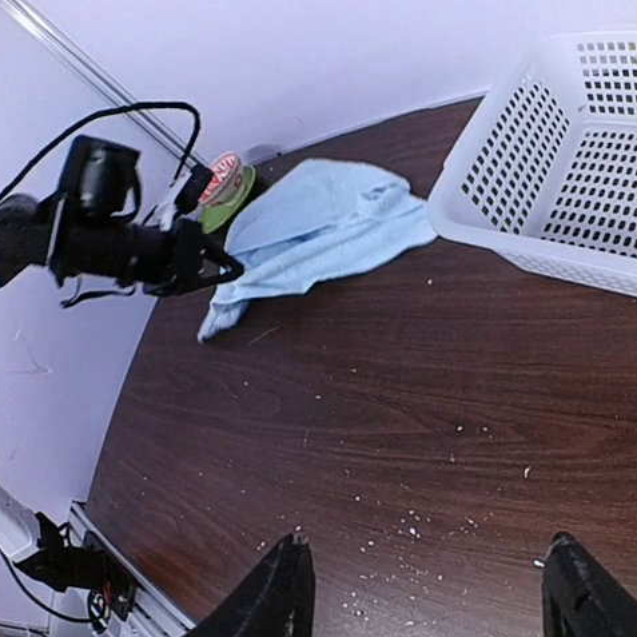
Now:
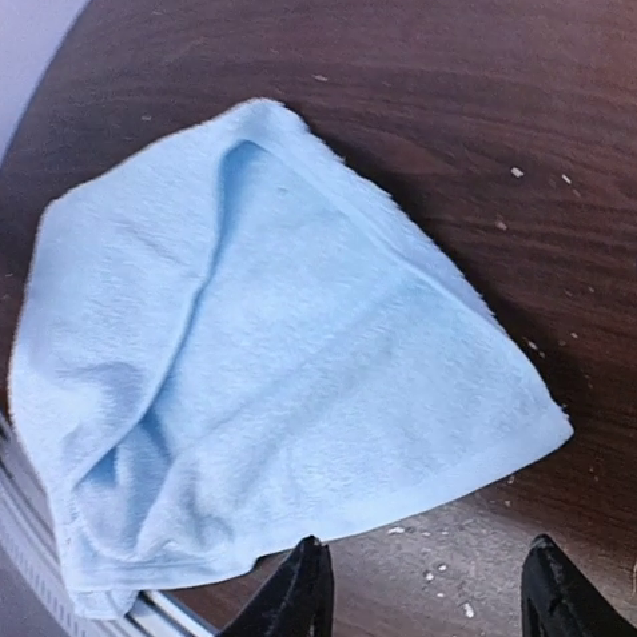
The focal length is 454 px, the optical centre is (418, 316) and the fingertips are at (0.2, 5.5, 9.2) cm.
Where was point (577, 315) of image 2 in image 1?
[492, 503]
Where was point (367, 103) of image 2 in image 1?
[381, 389]
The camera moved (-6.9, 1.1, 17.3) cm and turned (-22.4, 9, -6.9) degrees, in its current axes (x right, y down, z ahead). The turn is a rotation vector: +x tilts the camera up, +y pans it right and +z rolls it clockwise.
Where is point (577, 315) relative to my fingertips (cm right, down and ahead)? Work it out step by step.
Same point in image 1: (492, 503)
Lens distortion: large, but it has little effect on this depth
Corrected for the turn = (492, 503) rotated by (22.4, -9, 6.9) degrees = (406, 318)
Disparity in x = 406 − 577 = -171 px
Pixels from centre = 406 − 418 = -12 px
Depth = (focal length × move right − pixels from centre × move ahead) ÷ disparity = (454 × (-6.9) − (-12) × 17.3) ÷ (-171) = (-3132.6 − (-207.6)) ÷ (-171) = -2925 ÷ (-171) = 17.1 cm
Right of the camera ≈ 6.3 cm
Down from the camera ≈ 0.0 cm
From the fingertips = (right, down, depth) − fingertips = (6.3, 0.0, 17.1) − (0.2, 5.5, 9.2) = (6.1, -5.5, 7.9) cm
Between the fingers? no
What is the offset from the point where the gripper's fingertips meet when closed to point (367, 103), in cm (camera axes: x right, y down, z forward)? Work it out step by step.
Same point in image 1: (381, 389)
Lens distortion: too large to triangulate
Estimated depth ≈ 21.9 cm
Right of the camera ≈ -2.6 cm
Down from the camera ≈ -11.2 cm
From the fingertips = (right, down, depth) − fingertips = (-2.6, -11.2, 21.9) − (0.2, 5.5, 9.2) = (-2.8, -16.7, 12.7) cm
Between the fingers? no
